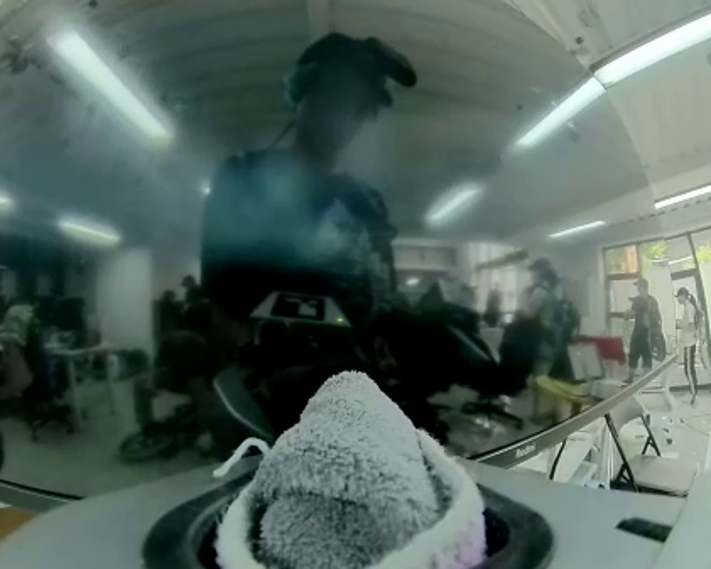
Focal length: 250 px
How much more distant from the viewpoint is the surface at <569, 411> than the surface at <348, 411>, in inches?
about 3.0 in
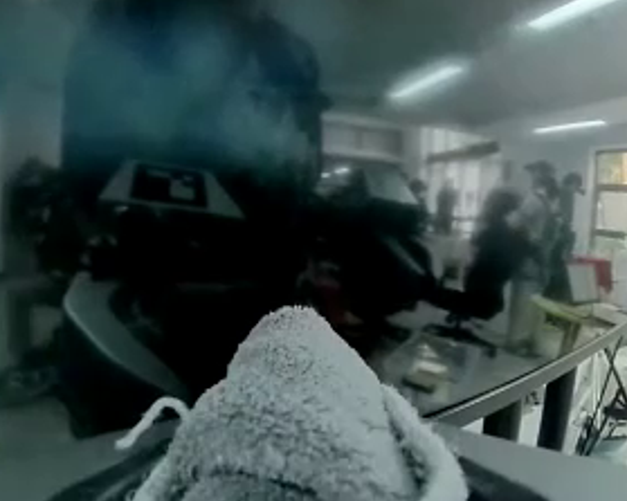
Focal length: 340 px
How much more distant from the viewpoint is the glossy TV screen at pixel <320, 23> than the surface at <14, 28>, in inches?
about 1.8 in
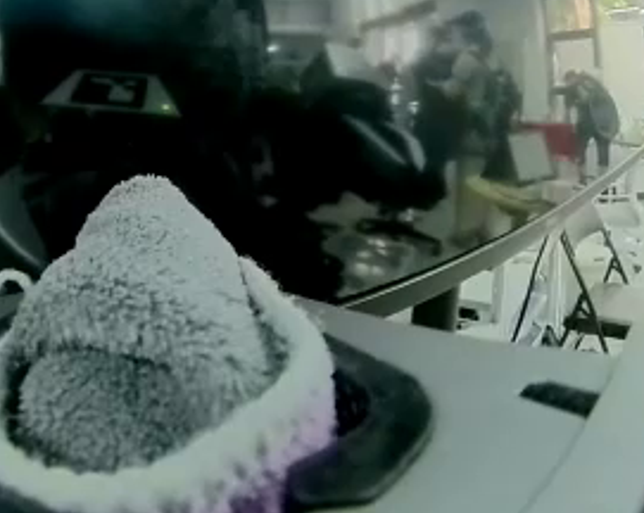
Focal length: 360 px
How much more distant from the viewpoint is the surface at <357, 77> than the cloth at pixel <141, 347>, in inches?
about 3.1 in
